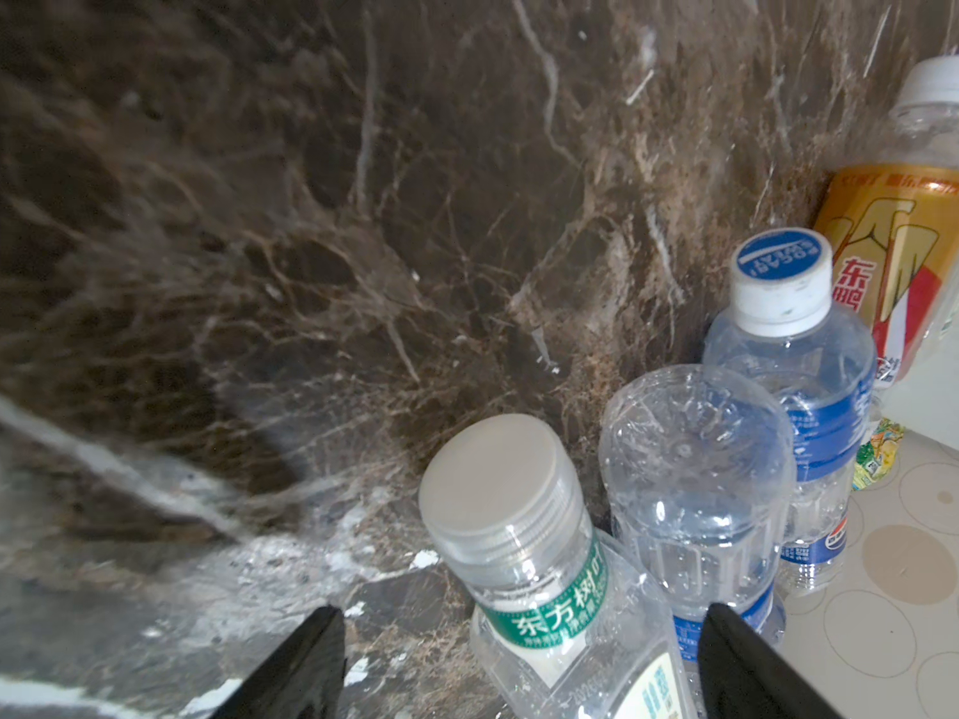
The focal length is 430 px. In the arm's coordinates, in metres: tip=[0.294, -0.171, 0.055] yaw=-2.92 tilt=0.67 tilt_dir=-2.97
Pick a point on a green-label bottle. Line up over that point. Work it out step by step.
Green-label bottle: pixel (547, 618)
Spot straight below the gripper: (481, 589)
Gap right in the picture ~ 0.015 m
Gap up in the picture ~ -0.013 m
Picture right, in the arm's axes = (cos(yaw), sin(yaw)) = (cos(-2.92), sin(-2.92)) = (-0.976, -0.220)
Picture up, in the arm's axes = (-sin(yaw), cos(yaw)) = (0.220, -0.976)
Move = gap right * picture right + gap up * picture up = 0.015 * (-0.976, -0.220) + (-0.013) * (0.220, -0.976) = (-0.017, 0.009) m
Goal = tip + move = (0.294, -0.171) + (-0.017, 0.009) = (0.277, -0.162) m
Length of the move = sqrt((-0.017)**2 + 0.009**2) = 0.019 m
Lined up to begin with (within 0.02 m)? 0.019 < 0.02, so yes
